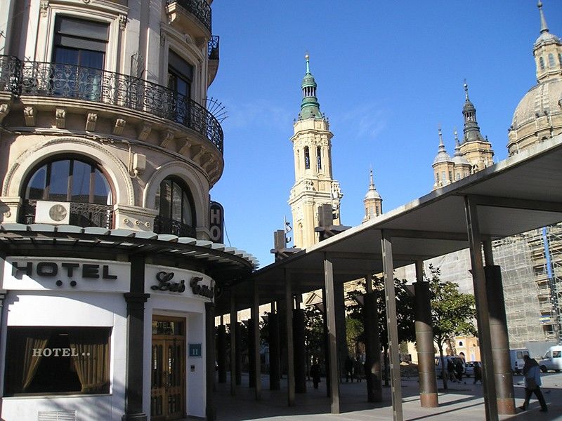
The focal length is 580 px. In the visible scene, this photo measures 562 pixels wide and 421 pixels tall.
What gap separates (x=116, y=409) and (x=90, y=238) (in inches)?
173

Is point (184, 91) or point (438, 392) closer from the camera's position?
point (184, 91)

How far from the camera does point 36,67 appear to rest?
1616 cm

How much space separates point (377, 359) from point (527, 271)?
40271 millimetres

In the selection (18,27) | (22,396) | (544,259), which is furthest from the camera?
(544,259)

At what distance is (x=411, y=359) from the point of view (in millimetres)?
69625

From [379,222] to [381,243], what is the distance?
3.11 meters

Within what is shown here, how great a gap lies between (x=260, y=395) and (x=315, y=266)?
6.36m

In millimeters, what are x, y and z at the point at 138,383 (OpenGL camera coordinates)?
(-3696, -4499, -15195)

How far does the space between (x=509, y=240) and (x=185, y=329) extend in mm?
50413

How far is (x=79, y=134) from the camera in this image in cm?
1625

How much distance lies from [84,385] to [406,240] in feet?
34.2

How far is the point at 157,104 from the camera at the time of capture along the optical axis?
17.5m

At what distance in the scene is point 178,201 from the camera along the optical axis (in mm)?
18562

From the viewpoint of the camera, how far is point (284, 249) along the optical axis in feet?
75.5

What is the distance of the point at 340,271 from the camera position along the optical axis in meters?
24.6

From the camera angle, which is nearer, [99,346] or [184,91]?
[99,346]

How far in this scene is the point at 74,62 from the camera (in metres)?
17.1

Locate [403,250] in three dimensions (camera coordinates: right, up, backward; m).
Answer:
(4.32, -1.42, -20.59)

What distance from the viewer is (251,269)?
19.6 metres

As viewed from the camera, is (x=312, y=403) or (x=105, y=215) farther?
(x=312, y=403)

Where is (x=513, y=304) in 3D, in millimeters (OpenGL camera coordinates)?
(22863, -9235, -57594)

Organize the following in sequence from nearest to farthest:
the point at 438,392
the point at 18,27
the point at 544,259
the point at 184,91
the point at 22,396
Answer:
1. the point at 22,396
2. the point at 18,27
3. the point at 184,91
4. the point at 438,392
5. the point at 544,259
